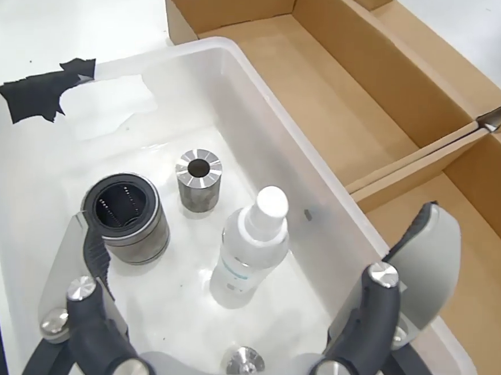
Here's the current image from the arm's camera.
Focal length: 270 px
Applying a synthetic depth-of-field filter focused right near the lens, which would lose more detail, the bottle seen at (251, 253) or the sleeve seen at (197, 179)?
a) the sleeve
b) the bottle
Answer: a
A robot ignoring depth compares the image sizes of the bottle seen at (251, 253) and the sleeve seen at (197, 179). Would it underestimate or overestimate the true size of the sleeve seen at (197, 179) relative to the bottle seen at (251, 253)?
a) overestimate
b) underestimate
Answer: b
